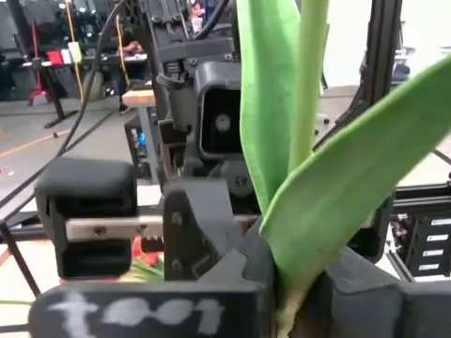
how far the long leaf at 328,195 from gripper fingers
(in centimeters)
4.8
